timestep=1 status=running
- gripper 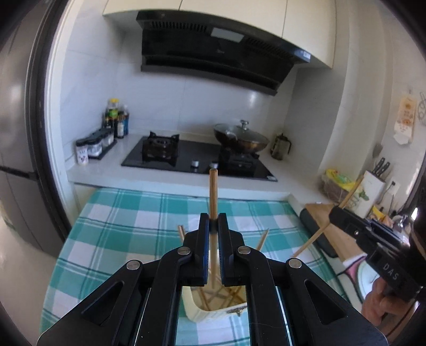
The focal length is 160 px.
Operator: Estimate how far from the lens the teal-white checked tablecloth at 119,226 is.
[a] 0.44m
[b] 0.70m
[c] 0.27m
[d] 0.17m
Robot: [a] 0.44m
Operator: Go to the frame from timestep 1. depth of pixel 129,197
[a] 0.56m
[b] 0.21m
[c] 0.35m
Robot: [a] 0.56m
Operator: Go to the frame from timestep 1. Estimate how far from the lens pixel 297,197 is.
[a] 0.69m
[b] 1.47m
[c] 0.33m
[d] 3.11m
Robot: [a] 0.69m
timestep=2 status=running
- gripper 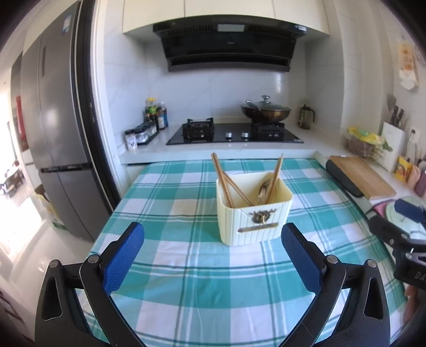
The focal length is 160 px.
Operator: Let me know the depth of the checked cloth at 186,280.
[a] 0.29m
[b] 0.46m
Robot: [a] 0.29m
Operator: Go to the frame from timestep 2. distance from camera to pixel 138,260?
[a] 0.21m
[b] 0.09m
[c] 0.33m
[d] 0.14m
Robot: [c] 0.33m
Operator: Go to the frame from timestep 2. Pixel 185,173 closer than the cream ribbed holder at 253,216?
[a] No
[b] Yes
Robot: [a] No
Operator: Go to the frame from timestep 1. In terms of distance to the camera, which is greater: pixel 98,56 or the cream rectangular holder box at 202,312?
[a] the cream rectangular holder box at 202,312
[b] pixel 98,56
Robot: [b] pixel 98,56
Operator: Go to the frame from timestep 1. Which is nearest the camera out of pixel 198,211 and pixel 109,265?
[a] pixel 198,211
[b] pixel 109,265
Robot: [b] pixel 109,265
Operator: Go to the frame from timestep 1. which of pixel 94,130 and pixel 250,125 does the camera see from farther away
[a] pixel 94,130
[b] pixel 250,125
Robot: [b] pixel 250,125
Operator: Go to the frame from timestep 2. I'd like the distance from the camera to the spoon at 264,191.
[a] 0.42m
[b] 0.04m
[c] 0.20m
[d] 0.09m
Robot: [a] 0.42m
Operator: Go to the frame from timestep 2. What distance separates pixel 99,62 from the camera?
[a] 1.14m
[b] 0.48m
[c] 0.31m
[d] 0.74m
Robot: [b] 0.48m
